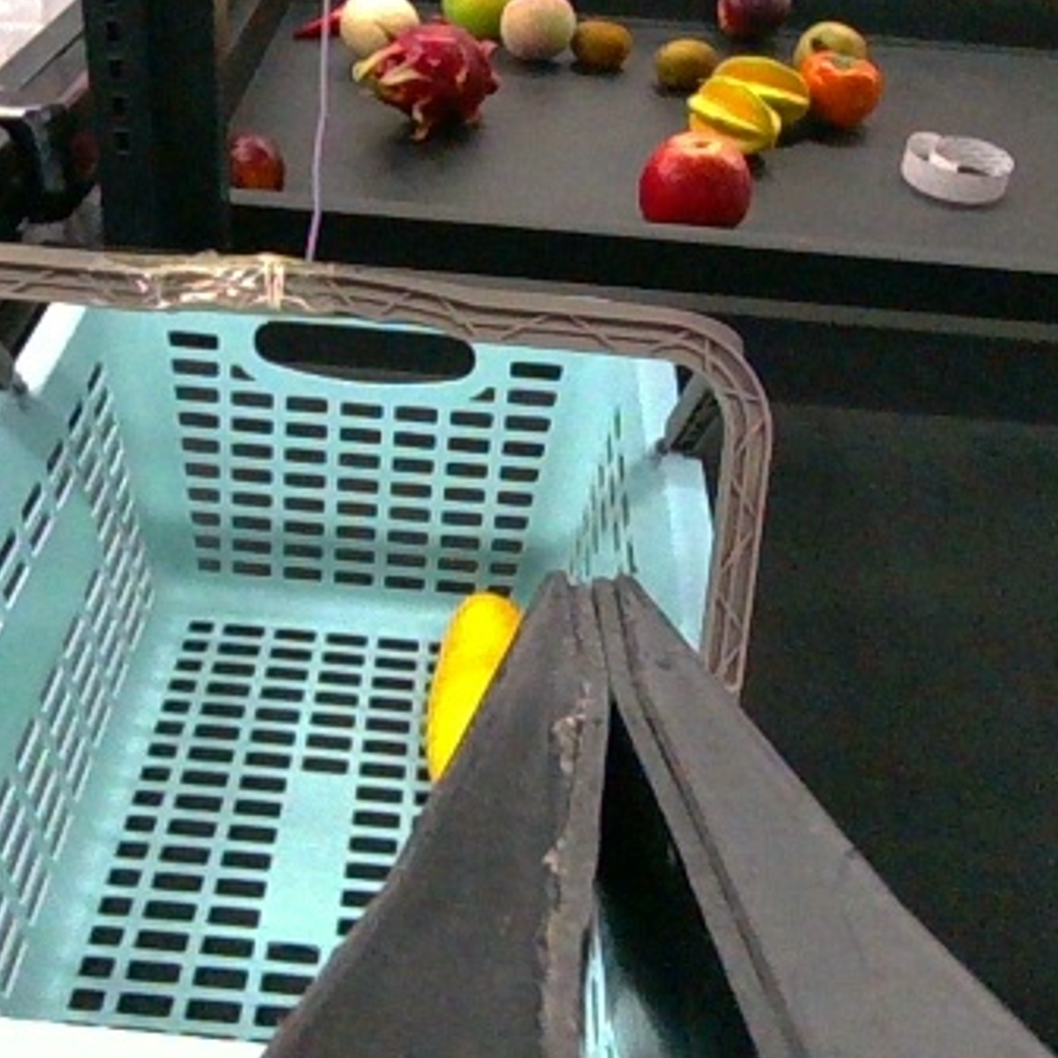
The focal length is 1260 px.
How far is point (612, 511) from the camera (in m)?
0.569
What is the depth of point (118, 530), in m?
0.622
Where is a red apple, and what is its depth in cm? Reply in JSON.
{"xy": [691, 181], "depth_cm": 108.7}
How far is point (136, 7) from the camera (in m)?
0.793
